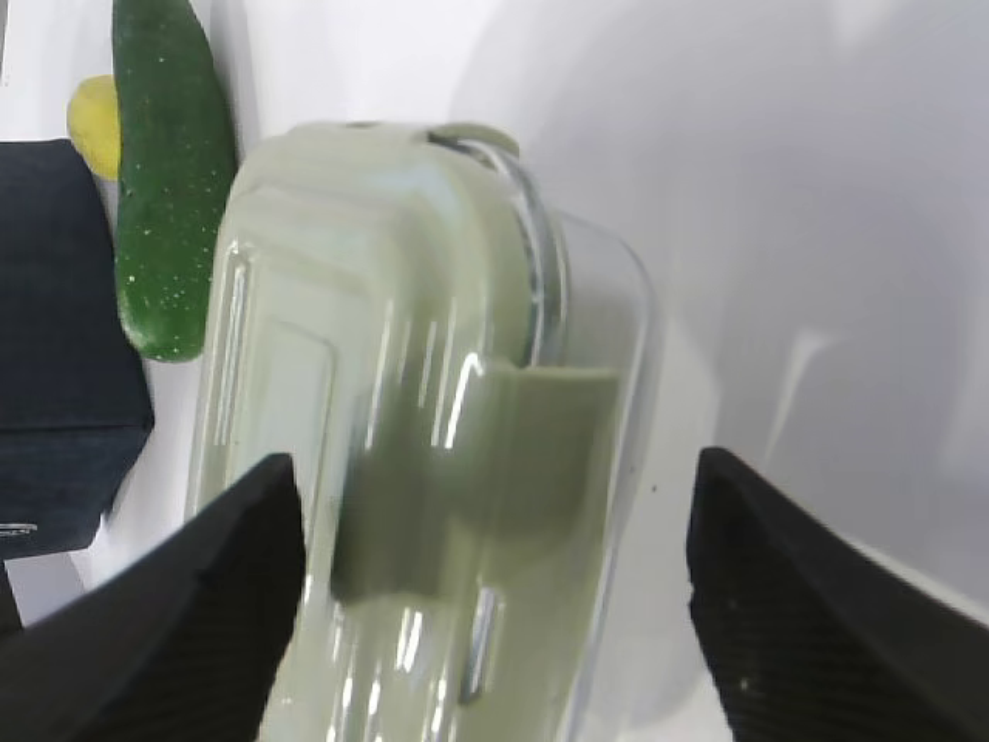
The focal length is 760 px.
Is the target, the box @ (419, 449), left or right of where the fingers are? left
